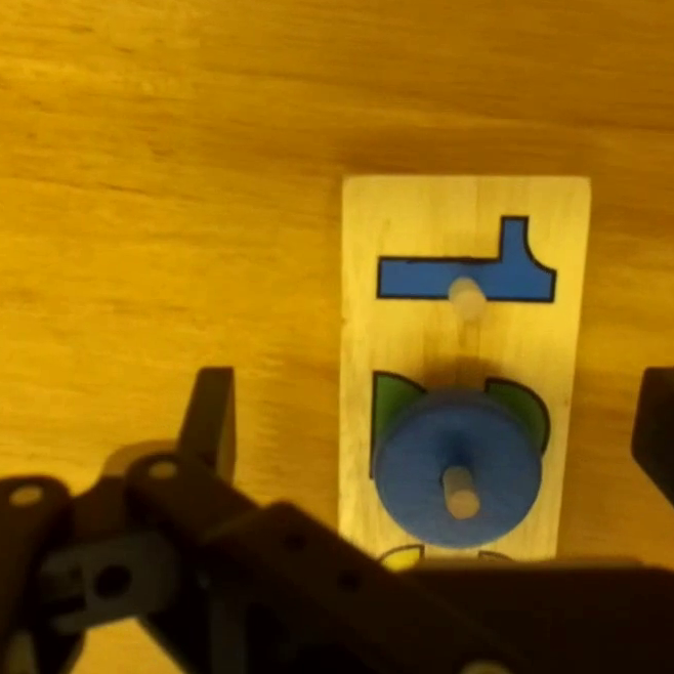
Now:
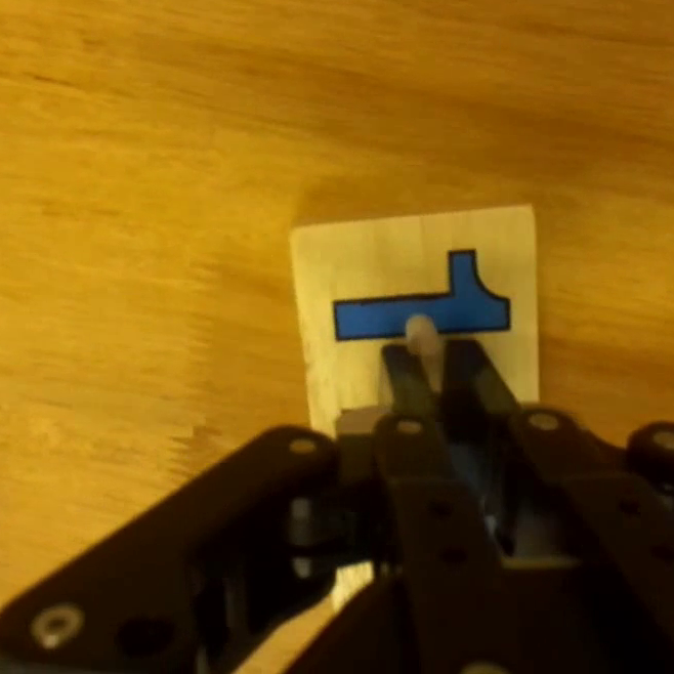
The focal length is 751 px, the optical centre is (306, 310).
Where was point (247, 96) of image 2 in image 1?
[309, 196]
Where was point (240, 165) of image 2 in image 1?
[304, 259]
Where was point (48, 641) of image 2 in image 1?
on the gripper
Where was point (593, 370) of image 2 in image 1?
hidden
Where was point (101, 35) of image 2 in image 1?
[171, 146]
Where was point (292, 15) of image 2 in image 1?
[351, 120]
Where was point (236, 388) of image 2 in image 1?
[304, 471]
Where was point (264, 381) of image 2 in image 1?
[332, 463]
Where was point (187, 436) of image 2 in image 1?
hidden
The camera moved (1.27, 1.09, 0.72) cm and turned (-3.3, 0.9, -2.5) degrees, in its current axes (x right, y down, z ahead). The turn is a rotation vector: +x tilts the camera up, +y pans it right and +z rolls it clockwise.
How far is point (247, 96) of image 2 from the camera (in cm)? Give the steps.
Same point in image 1: (309, 196)
Lens distortion: small
Corrected for the turn = (309, 196) rotated by (3.3, -0.9, 2.5) degrees = (303, 151)
Shift in x = 303 - 247 = 56 px
Pixels from centre = 303 - 306 = -3 px
Depth = (focal length · move right - pixels from centre · move ahead) / shift = (751 · 1.27 - (-3) · 0.72) / 56 = (953.77 - (-2.16)) / 56 = 955.93 / 56 = 17.1 cm
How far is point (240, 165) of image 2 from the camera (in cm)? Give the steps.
Same point in image 1: (304, 259)
Lens distortion: small
Corrected for the turn = (304, 259) rotated by (3.3, -0.9, 2.5) degrees = (295, 215)
Shift in x = 295 - 240 = 55 px
Pixels from centre = 295 - 306 = -11 px
Depth = (focal length · move right - pixels from centre · move ahead) / shift = (751 · 1.27 - (-11) · 0.72) / 55 = (953.77 - (-7.92)) / 55 = 961.69 / 55 = 17.5 cm
